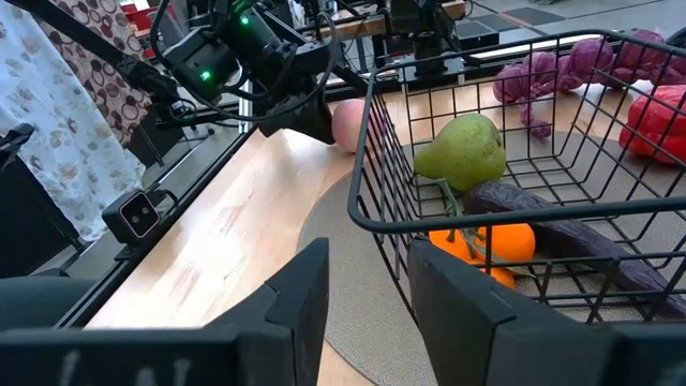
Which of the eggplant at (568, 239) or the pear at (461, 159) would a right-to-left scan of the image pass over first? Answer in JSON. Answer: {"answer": "the eggplant"}
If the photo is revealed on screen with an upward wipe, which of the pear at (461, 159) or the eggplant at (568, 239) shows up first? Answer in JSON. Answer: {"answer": "the eggplant"}
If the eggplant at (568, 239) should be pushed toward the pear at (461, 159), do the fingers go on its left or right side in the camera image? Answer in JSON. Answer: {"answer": "right"}
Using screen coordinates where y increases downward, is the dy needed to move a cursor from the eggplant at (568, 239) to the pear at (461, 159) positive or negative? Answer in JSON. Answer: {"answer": "negative"}
